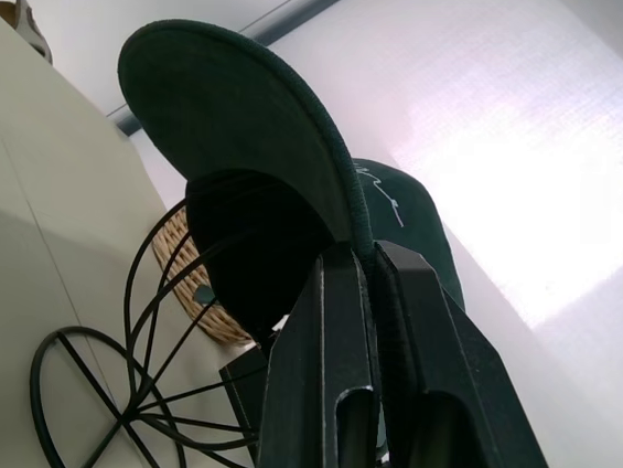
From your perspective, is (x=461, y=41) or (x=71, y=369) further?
(x=461, y=41)

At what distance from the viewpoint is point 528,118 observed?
2.620 feet

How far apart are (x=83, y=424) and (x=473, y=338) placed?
0.237 m

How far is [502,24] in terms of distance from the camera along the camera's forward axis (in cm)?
85.1

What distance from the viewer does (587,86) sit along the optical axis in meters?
0.794

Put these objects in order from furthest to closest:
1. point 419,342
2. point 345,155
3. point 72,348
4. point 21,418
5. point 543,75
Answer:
1. point 543,75
2. point 72,348
3. point 21,418
4. point 345,155
5. point 419,342

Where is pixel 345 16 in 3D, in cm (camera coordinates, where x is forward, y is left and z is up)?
(91.1, -7.2, 46.1)

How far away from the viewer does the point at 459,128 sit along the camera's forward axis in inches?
32.28

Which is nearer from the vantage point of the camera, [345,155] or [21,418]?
[345,155]

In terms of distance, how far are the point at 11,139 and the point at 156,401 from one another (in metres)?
0.277

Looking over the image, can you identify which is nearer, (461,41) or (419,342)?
(419,342)

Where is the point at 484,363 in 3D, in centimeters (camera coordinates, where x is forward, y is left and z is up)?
(6.4, -2.5, -1.9)

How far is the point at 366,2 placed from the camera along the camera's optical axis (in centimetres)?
90.9

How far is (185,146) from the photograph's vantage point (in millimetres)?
156

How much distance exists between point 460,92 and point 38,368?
2.699 feet

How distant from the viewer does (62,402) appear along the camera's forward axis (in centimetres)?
22.6

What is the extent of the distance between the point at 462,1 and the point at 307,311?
987 millimetres

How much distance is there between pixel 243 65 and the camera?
4.00 inches

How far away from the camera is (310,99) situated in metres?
0.091

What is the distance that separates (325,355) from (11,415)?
19.8cm

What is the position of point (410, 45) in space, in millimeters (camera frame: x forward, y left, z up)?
(874, -200, 379)

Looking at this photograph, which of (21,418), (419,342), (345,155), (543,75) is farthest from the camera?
(543,75)
